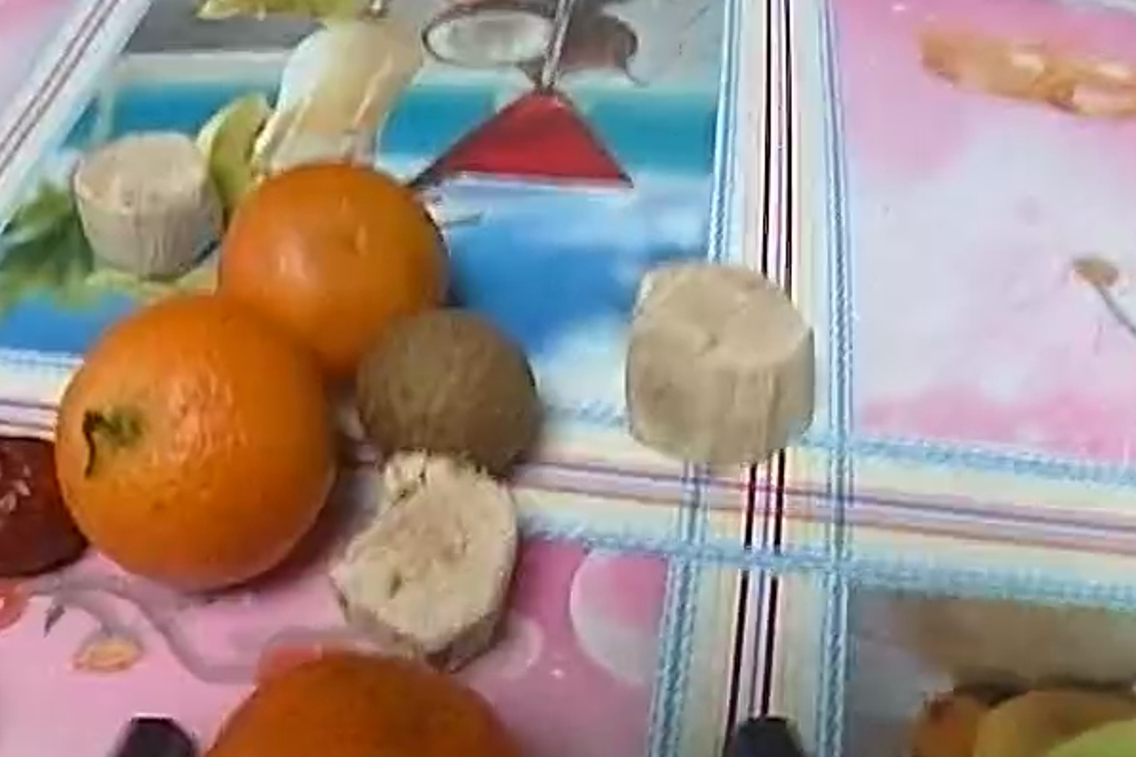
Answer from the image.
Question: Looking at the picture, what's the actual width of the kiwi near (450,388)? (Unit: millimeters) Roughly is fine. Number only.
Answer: 22

